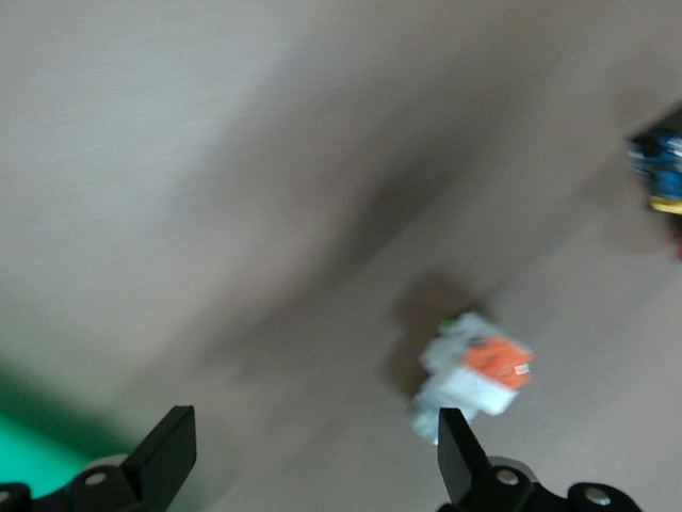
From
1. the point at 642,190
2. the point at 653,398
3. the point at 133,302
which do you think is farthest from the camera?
the point at 653,398

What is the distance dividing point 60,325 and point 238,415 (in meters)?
0.093

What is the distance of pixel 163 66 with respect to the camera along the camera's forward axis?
0.163 metres

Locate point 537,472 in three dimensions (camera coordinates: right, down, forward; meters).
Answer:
(0.122, 0.133, 0.258)

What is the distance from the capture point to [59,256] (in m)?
0.177

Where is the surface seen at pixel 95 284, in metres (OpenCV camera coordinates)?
(-0.111, 0.010, 0.182)

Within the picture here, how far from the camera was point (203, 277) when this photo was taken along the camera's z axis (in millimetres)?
190

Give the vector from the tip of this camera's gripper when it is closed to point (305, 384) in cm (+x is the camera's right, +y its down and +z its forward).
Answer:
(-1.0, 0.2, 4.9)

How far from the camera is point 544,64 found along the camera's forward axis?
0.187 metres

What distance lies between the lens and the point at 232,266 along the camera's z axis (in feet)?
0.625

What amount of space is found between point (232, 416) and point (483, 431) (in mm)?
144

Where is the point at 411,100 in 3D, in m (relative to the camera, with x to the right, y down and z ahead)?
(0.030, -0.071, 0.182)

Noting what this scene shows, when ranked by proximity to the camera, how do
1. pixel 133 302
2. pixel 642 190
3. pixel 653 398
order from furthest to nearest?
1. pixel 653 398
2. pixel 642 190
3. pixel 133 302

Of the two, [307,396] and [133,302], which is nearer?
[133,302]

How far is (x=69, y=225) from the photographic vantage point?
0.571 ft

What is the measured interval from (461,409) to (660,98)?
18.1 centimetres

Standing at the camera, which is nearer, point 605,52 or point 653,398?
point 605,52

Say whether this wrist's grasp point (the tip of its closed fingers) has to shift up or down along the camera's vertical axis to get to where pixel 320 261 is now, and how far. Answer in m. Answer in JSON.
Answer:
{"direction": "up", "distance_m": 0.062}

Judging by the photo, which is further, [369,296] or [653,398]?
[653,398]

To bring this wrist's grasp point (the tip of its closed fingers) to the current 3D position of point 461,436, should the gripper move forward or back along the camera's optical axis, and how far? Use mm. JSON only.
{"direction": "back", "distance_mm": 37}

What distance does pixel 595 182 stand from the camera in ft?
0.683

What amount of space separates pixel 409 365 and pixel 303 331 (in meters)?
0.061

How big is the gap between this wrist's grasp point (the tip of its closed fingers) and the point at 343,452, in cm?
8.0

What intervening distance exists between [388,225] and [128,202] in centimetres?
11.5

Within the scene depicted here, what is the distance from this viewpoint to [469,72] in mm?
183

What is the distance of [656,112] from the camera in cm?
20.3

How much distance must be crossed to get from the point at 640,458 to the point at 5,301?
1.220 ft
